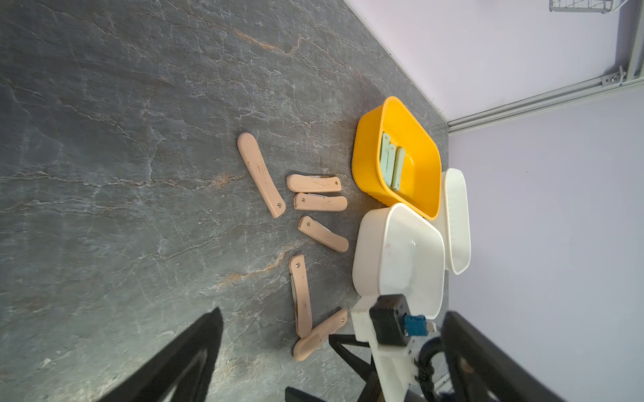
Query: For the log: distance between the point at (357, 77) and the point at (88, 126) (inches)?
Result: 15.2 in
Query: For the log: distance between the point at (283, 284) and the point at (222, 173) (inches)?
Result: 5.9 in
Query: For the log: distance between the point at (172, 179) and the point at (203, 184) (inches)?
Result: 1.1 in
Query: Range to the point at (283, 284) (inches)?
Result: 11.4 in
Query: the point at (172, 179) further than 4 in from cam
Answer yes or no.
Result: yes
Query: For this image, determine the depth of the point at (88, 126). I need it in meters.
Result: 0.179 m
